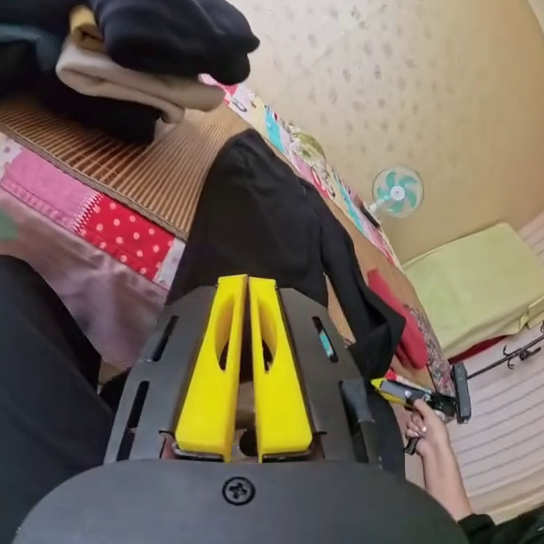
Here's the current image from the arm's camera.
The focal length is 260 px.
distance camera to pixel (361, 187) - 193.0 centimeters
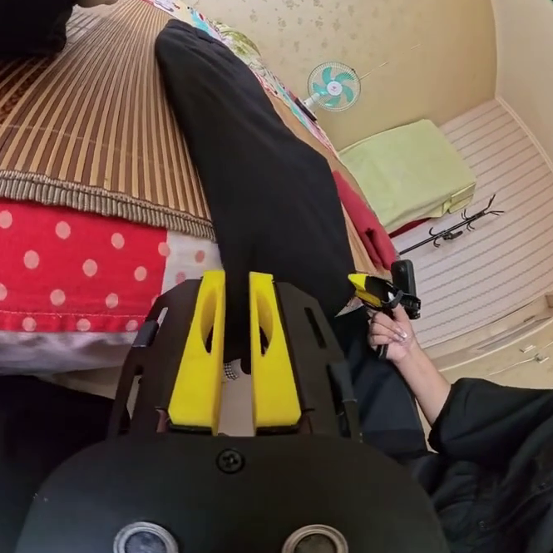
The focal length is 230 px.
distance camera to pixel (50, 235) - 7.4 centimeters
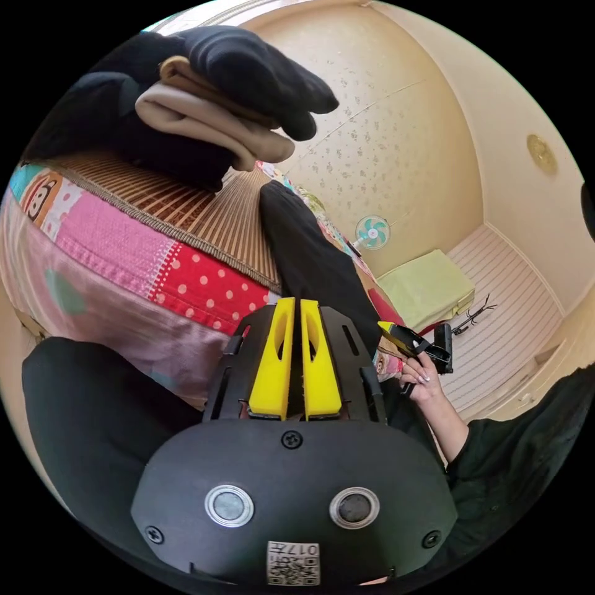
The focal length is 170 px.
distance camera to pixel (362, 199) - 158.5 centimeters
